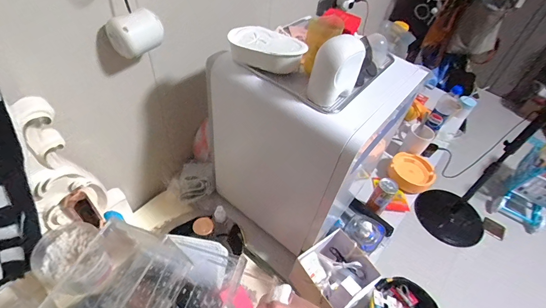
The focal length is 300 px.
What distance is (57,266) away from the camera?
55.1 cm

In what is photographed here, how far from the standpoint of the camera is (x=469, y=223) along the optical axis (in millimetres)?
1671

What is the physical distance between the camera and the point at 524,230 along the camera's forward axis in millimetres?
1665

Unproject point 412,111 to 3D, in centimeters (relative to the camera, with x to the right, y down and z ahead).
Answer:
(53.3, -16.1, 112.8)

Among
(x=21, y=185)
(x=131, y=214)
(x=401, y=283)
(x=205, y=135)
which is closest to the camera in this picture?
(x=21, y=185)

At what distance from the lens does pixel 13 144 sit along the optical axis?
417mm

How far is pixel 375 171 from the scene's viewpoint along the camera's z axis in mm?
974

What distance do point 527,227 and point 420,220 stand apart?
2.103 feet

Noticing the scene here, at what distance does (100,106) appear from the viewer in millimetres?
600

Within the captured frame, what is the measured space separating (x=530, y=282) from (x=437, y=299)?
473 mm

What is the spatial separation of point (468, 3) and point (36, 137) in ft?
4.597

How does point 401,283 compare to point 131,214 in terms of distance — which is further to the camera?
point 401,283

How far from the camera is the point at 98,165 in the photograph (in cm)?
65.8

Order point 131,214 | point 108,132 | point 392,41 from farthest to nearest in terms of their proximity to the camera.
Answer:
1. point 392,41
2. point 131,214
3. point 108,132

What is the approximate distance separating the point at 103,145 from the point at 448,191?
1.840m

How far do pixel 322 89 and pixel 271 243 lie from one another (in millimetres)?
447

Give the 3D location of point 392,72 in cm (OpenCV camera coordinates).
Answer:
(27.2, -18.6, 67.2)

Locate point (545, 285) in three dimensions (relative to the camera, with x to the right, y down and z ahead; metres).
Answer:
(1.444, 0.693, 1.562)

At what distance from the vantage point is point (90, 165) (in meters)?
0.643

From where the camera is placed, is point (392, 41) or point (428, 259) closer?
point (392, 41)

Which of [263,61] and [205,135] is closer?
[263,61]

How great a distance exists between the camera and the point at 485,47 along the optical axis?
4.603ft

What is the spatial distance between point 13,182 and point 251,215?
0.477 m
